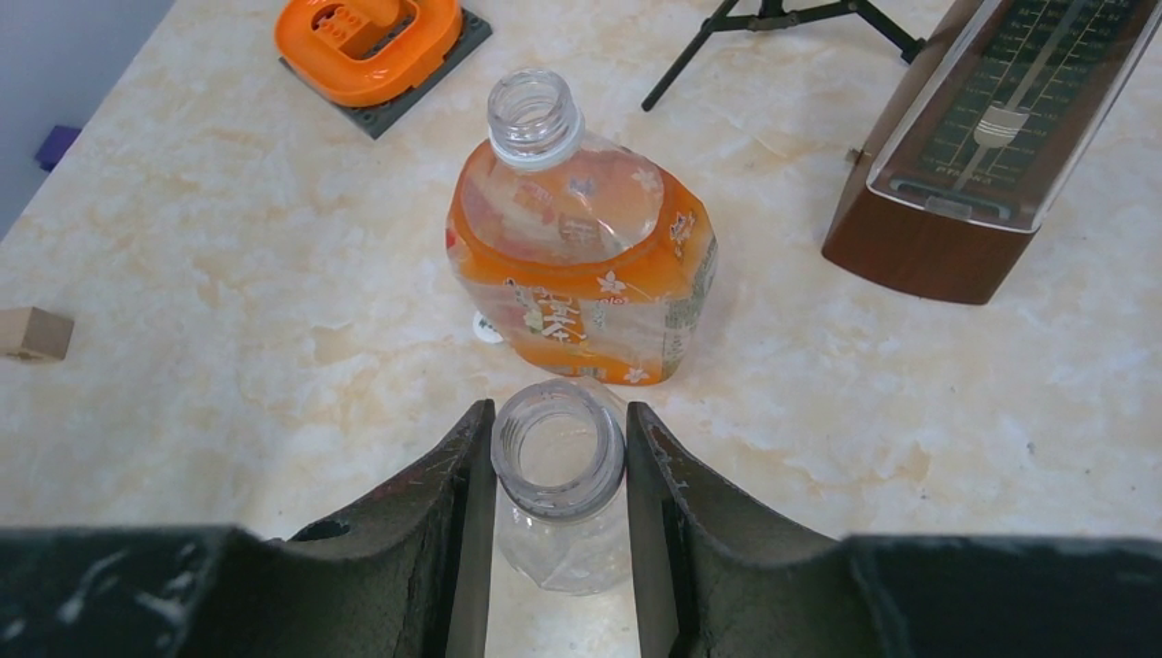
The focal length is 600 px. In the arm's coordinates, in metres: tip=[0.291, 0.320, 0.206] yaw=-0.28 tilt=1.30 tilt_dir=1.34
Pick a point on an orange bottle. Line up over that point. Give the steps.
Orange bottle: pixel (578, 236)
Going straight down, the gripper lands at: (565, 414)
Gap right in the picture ≈ -0.003 m
Gap up in the picture ≈ 0.077 m
Picture right, in the arm's axes = (cos(yaw), sin(yaw)) = (cos(-0.28), sin(-0.28)) = (0.961, -0.276)
Picture up, in the arm's axes = (-sin(yaw), cos(yaw)) = (0.276, 0.961)
Move = gap right × picture right + gap up × picture up = -0.003 × (0.961, -0.276) + 0.077 × (0.276, 0.961) = (0.018, 0.075) m
New position = tip + move = (0.291, 0.320) + (0.018, 0.075) = (0.309, 0.395) m
Length of the move = √(0.018² + 0.075²) = 0.077 m
Lined up already (within 0.02 m)? 0.077 ≥ 0.02, so no
